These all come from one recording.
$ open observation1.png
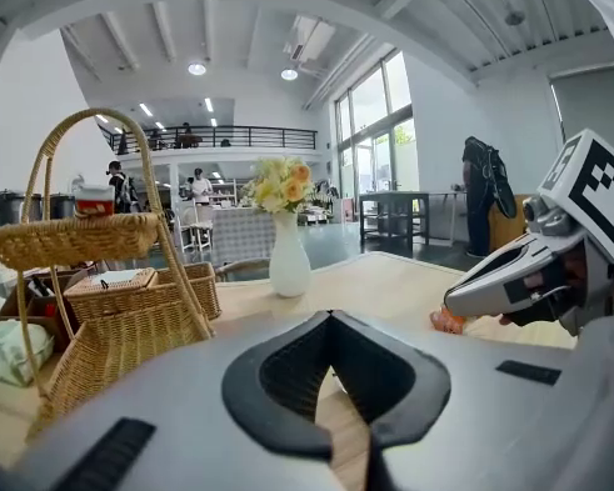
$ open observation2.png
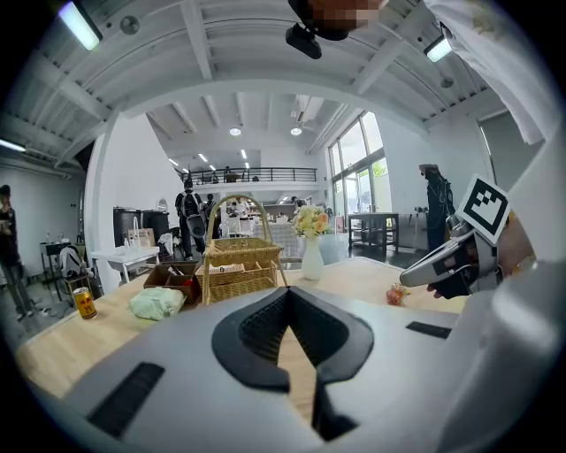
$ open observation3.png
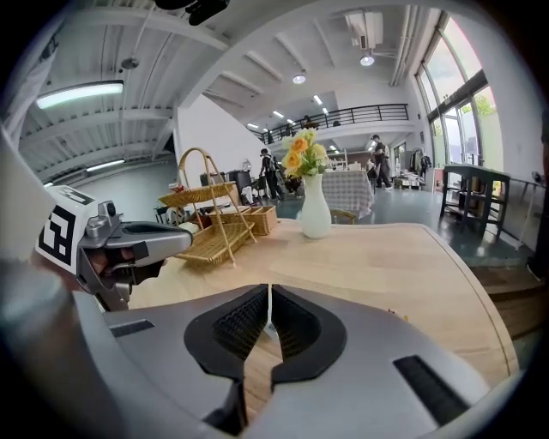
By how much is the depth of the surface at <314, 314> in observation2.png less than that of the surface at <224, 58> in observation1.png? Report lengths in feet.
11.8 ft

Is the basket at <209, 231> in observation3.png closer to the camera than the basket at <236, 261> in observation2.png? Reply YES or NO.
NO

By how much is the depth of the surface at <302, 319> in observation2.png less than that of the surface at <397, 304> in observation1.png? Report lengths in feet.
0.9 ft

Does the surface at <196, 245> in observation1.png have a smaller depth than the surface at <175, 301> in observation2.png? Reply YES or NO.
NO

